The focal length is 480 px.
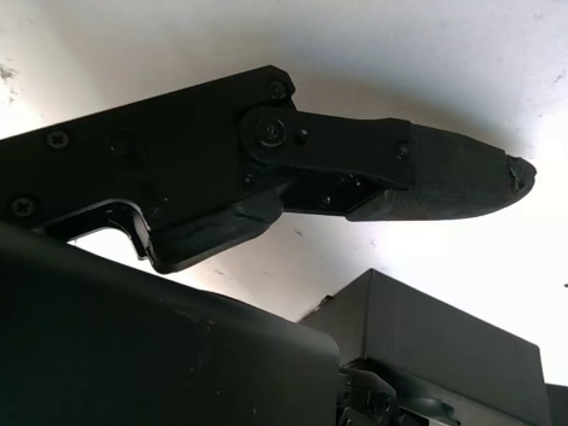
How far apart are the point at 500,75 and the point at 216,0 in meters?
0.072

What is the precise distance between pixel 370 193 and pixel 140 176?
49 mm

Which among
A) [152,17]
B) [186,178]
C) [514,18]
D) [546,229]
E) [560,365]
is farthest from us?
[560,365]

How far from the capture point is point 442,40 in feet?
0.367

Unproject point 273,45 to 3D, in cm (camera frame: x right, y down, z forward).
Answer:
(-0.3, -4.3, 12.3)

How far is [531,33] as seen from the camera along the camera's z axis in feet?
0.349

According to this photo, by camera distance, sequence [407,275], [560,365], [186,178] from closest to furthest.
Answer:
[186,178] → [407,275] → [560,365]

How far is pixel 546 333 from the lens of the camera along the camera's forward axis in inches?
8.04

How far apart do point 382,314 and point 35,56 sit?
14.1cm

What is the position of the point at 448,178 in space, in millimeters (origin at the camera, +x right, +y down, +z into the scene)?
(37, -8, 105)

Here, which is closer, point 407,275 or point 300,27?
point 300,27

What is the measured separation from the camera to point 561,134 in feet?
0.409

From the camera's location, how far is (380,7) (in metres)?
0.109

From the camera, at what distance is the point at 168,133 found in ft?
0.278

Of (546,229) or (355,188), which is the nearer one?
(355,188)

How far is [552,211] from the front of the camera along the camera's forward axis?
0.147 metres

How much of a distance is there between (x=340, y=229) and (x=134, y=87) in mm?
84

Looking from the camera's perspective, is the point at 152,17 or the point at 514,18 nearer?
the point at 514,18

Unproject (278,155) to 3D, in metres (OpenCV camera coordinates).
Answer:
(-0.001, -0.011, 0.089)

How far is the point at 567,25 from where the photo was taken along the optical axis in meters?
0.103

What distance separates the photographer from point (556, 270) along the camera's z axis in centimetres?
16.9

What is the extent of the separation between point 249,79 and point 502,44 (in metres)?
0.061

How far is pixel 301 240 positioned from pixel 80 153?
0.376 feet
